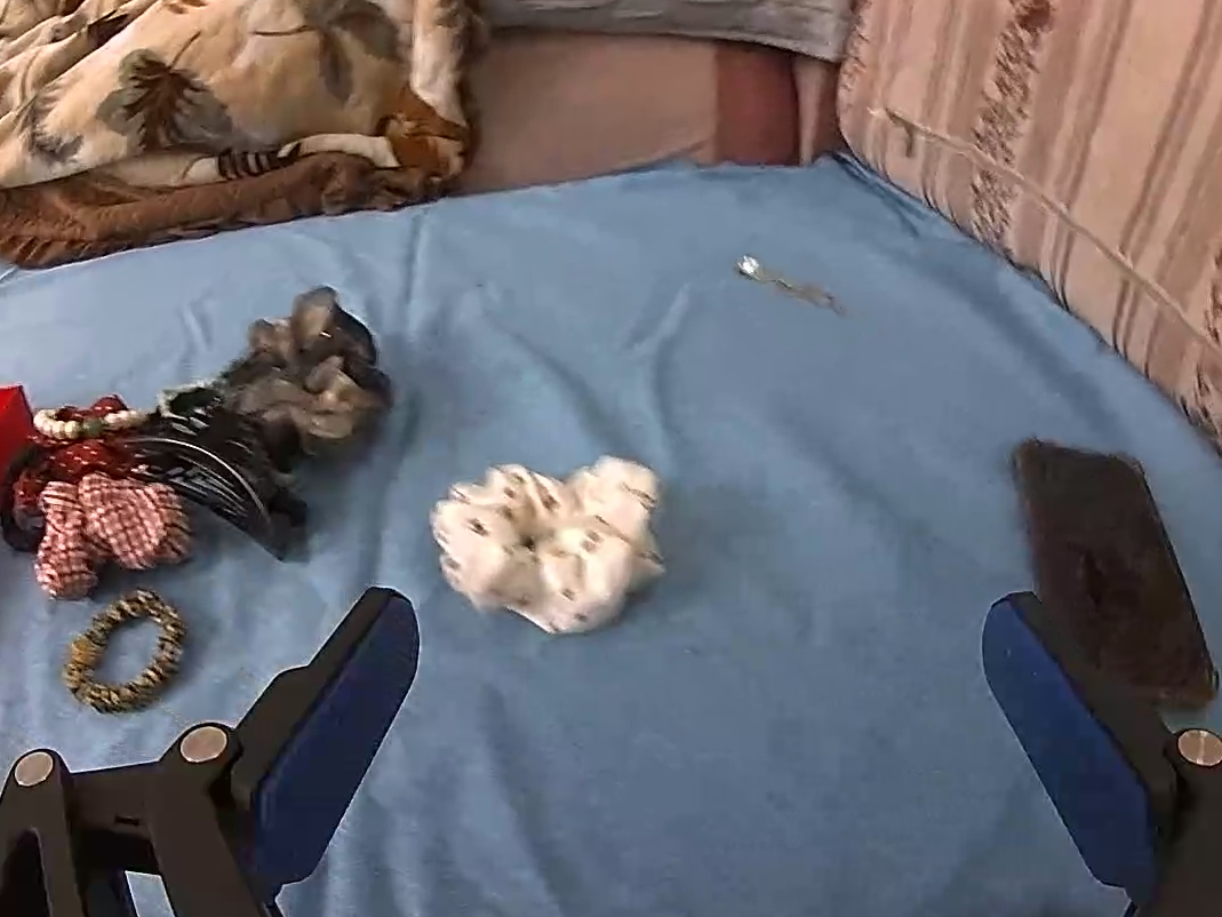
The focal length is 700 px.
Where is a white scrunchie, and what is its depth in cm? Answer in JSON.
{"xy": [550, 550], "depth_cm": 24.3}
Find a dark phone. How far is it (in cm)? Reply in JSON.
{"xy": [1109, 571], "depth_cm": 26.3}
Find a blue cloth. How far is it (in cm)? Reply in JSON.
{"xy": [684, 844], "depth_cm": 18.0}
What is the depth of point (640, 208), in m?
0.587
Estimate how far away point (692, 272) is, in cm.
49.3
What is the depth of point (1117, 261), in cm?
38.7
